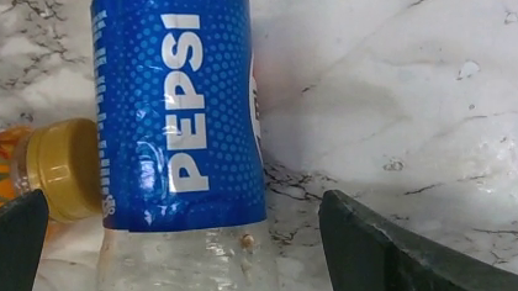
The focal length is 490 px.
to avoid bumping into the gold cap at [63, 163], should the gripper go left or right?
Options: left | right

right

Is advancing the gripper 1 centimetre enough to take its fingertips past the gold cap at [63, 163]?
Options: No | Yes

No

